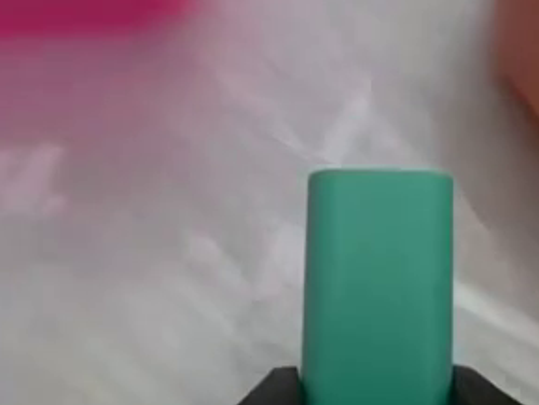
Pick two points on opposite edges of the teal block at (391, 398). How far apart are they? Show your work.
Real size ≈ 2.2 cm
Opposite edges: (304, 397), (448, 400)
Size in the image = √((448 − 304)² + (400 − 397)²) = 144 px
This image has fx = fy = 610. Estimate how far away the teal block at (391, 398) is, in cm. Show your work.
Distance from the camera = focal length × real size ÷ size in the image = 610 × 2.2 ÷ 144 = 9.3 cm
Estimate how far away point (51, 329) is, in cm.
17.8
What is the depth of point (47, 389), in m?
0.175
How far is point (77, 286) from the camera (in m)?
0.179
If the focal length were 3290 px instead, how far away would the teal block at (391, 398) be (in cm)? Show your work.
Distance from the camera = focal length × real size ÷ size in the image = 3290 × 2.2 ÷ 144 = 50.3 cm
